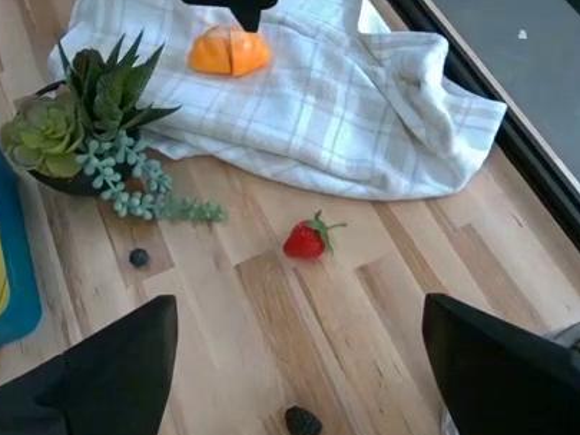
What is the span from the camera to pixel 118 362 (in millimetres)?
70

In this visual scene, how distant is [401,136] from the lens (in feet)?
1.410

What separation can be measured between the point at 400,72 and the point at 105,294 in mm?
330

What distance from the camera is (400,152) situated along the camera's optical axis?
427 mm

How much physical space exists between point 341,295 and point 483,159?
0.183 m

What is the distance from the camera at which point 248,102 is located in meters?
0.421

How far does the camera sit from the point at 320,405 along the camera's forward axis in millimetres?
344

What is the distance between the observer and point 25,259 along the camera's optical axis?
354 millimetres

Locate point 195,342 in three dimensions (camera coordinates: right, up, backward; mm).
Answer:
(-74, -99, -358)

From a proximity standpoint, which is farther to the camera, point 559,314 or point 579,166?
point 579,166

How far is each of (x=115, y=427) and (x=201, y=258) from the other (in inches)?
12.69

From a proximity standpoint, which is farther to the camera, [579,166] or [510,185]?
[579,166]

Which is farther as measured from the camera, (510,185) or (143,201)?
(510,185)

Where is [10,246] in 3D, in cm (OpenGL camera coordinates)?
(-20.6, -2.2, -32.8)

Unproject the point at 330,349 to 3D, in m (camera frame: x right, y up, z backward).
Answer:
(0.031, -0.104, -0.362)

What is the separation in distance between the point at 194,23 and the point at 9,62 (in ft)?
0.642

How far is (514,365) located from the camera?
74mm

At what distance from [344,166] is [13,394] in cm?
37.1

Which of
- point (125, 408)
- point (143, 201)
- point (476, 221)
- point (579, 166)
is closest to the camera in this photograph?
point (125, 408)

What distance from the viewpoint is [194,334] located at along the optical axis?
360 millimetres

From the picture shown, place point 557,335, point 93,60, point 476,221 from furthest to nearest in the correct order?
point 476,221 > point 93,60 > point 557,335

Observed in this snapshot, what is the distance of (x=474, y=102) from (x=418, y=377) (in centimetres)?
25.4

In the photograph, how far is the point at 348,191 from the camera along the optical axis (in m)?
0.414
